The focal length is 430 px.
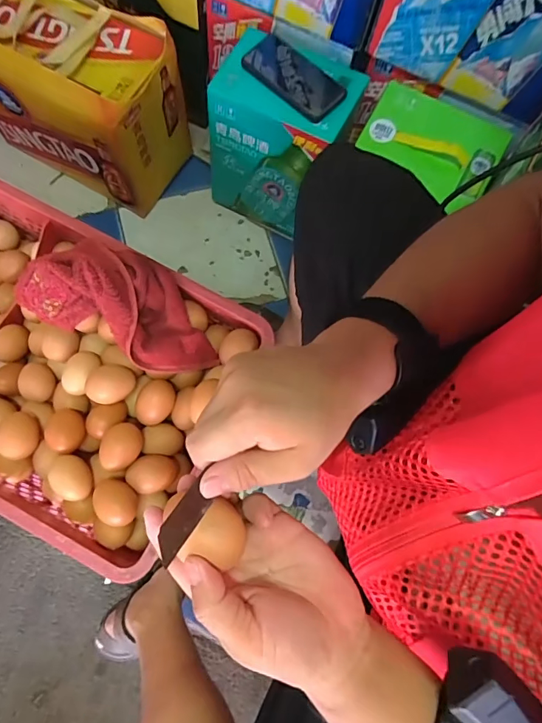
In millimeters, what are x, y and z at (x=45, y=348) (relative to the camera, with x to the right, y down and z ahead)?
(-263, -15, 476)

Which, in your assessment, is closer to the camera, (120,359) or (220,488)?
(220,488)

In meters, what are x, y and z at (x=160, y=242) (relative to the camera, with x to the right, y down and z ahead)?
(-0.228, -0.241, 0.861)

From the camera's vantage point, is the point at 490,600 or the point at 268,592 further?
the point at 490,600

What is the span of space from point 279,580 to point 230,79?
0.70m

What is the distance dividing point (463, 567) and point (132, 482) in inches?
12.51

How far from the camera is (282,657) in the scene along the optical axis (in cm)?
20.1

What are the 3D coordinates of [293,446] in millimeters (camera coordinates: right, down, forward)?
(11, 45, 224)

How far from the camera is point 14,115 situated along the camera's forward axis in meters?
0.76

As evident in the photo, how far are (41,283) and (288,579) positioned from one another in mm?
388

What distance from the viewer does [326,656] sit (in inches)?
8.38

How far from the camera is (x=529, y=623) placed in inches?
9.50

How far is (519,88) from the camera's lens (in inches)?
23.93

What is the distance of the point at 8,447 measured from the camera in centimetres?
43.5

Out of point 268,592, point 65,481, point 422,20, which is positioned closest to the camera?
point 268,592

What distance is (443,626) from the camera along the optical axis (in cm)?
26.9

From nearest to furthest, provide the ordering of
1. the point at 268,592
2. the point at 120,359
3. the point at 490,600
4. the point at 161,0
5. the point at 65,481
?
the point at 268,592 < the point at 490,600 < the point at 65,481 < the point at 120,359 < the point at 161,0

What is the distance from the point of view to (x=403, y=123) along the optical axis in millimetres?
640

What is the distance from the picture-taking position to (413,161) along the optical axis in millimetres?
642

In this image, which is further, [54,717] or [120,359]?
[54,717]

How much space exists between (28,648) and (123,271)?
797 millimetres

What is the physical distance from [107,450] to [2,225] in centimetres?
38.7

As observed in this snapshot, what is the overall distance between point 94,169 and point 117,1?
0.901 ft
